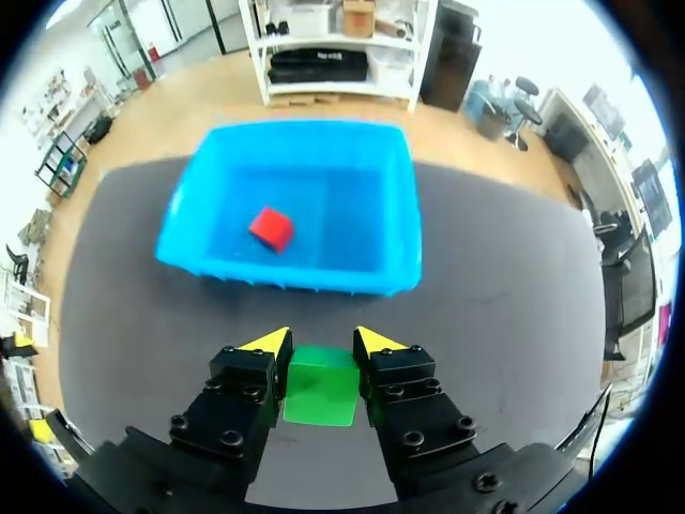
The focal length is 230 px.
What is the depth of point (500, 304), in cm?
20.9
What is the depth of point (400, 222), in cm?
18.5
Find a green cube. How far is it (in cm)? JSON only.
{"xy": [322, 391], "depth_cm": 9.3}
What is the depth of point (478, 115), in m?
1.265
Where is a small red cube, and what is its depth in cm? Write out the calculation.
Location: (272, 227)
Endpoints: (263, 242), (283, 215)
Size in the image = sqrt((283 - 263)^2 + (242 - 215)^2) = 34 px
Physical size: about 3.3 cm
Distance = focal length * physical size / size in the image = 230 * 3.3 / 34 = 22.3 cm
